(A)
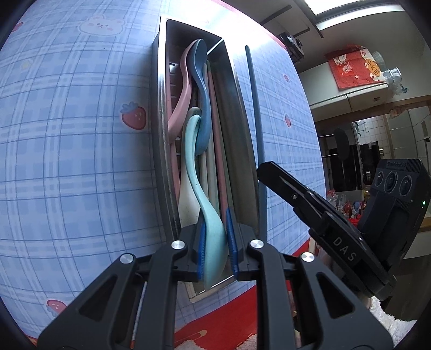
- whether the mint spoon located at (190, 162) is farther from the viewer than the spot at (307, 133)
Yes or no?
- No
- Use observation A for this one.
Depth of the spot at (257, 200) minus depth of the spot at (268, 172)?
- 2.9 cm
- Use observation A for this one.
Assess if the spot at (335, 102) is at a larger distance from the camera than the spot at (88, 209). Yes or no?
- Yes
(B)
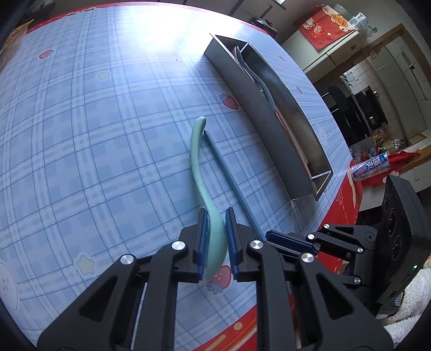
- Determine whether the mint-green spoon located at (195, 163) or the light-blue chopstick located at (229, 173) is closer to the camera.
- The mint-green spoon
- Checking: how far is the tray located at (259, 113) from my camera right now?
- 19.8 cm
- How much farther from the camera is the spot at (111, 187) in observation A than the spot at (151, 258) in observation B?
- 4.2 cm
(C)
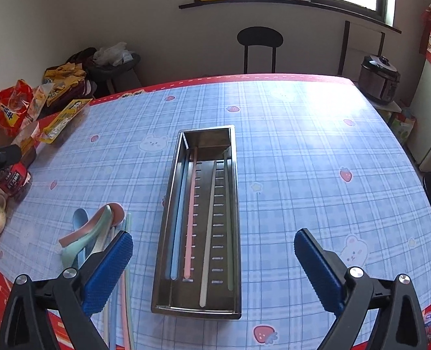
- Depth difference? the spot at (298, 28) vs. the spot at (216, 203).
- 61.1 cm
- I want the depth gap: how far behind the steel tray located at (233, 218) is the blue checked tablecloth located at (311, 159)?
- 8.4 cm
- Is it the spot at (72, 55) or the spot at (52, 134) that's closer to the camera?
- The spot at (52, 134)
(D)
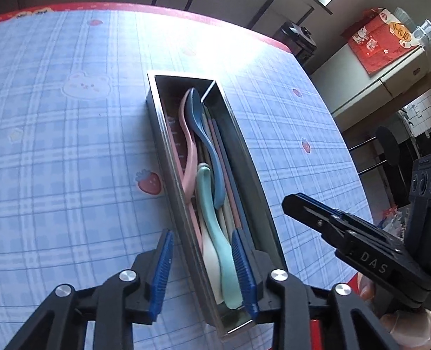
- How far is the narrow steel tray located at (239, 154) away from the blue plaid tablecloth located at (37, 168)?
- 21.7 cm
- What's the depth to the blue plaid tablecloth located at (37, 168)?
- 15.8 cm
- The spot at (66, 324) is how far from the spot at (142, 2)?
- 126.7 cm
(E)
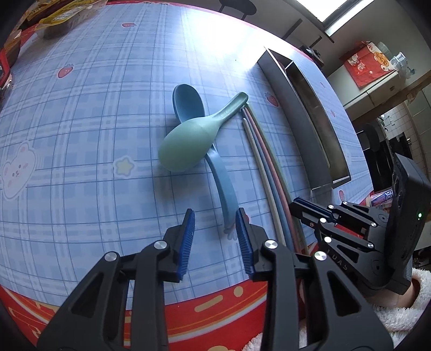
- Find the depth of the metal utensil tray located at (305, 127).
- 21.4 cm
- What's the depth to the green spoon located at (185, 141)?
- 12.7 cm
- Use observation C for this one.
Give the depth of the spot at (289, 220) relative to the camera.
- 26.2 cm
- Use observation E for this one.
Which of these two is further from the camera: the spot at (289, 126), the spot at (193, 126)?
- The spot at (289, 126)
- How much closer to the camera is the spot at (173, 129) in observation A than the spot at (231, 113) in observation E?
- 5.4 cm
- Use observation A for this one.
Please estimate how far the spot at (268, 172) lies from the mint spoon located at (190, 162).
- 6.5 cm
